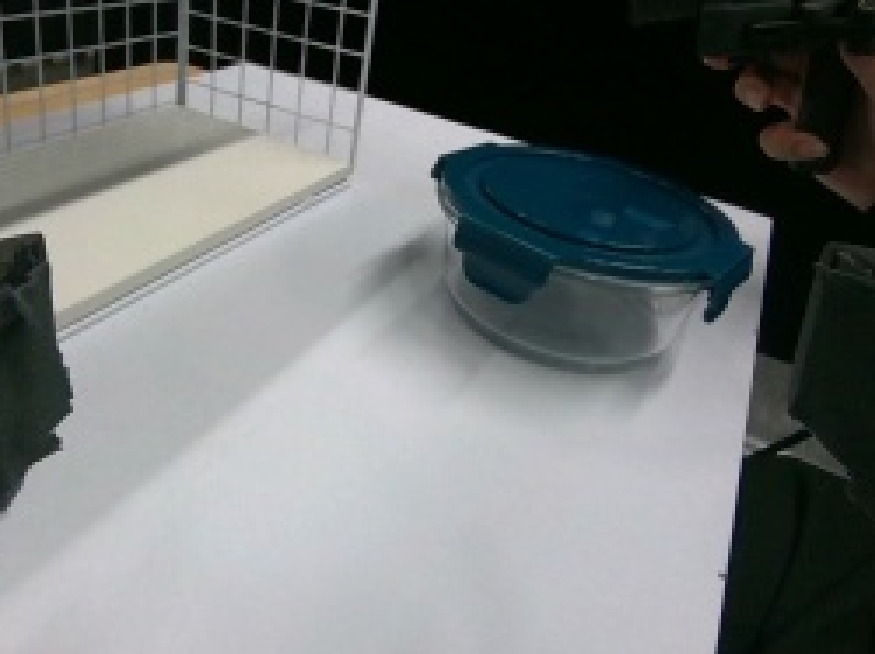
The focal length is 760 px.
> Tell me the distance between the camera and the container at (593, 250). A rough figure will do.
Maybe 34 centimeters.
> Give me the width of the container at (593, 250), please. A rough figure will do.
It's about 13 centimeters across.
